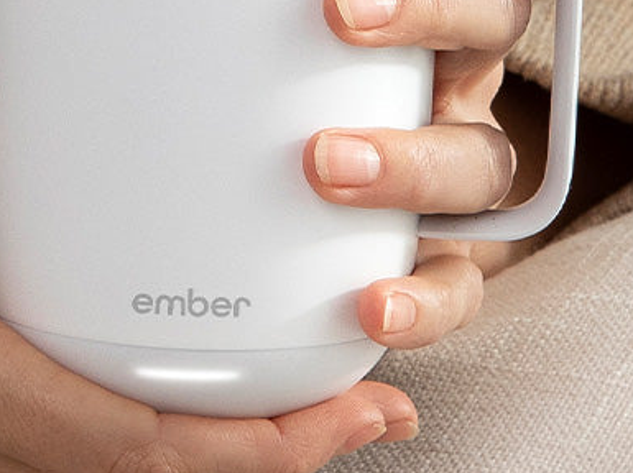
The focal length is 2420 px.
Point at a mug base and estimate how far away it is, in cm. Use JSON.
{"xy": [214, 373], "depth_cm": 43.7}
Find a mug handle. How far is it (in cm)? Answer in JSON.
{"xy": [561, 56], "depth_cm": 45.8}
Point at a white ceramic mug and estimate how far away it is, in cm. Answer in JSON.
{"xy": [204, 59], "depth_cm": 41.6}
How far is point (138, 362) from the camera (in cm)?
43.7
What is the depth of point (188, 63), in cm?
41.6
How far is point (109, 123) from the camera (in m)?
0.42
